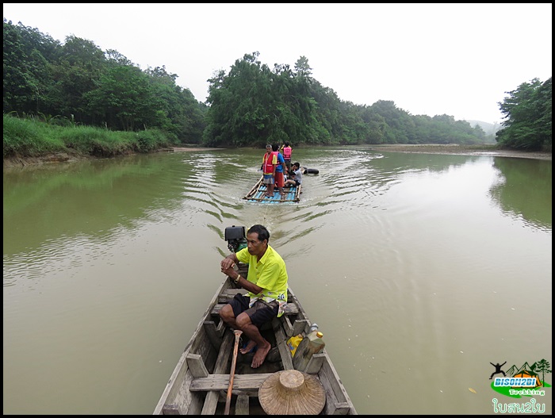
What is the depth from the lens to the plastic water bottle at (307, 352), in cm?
216.4
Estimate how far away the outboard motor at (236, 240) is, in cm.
398.0
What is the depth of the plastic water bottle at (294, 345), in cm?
245.9
